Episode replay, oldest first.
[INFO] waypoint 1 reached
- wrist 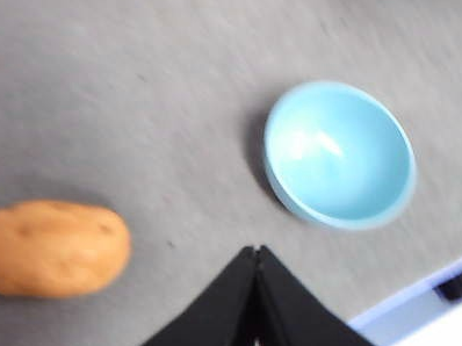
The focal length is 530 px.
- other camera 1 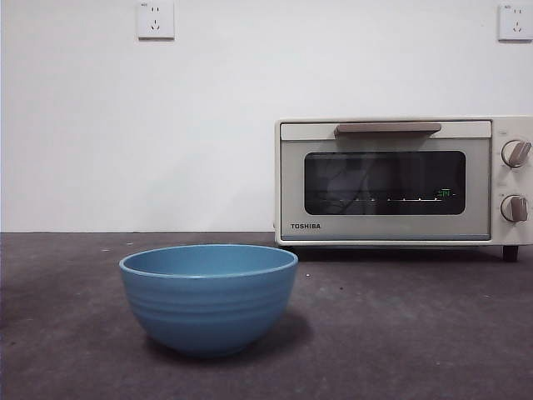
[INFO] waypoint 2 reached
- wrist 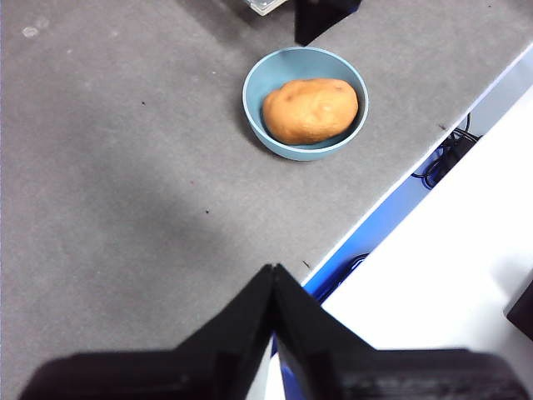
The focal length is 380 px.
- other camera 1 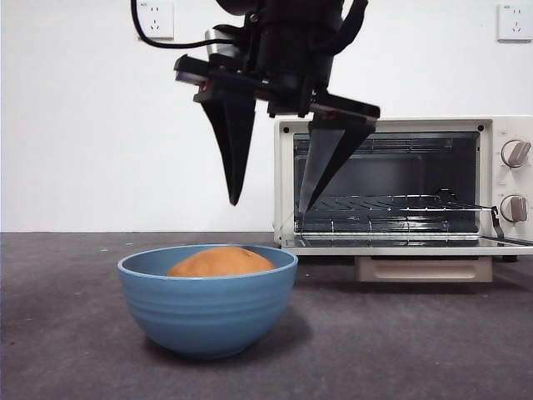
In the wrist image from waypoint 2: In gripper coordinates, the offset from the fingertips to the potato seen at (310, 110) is 34 millimeters right, 27 millimeters up and 253 millimeters forward.
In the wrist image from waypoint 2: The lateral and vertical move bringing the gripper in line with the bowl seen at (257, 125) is 16 millimeters left and 8 millimeters up.
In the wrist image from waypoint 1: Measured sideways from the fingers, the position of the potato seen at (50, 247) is 121 millimeters left.
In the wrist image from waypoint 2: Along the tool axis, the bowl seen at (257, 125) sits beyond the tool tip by 280 millimeters.
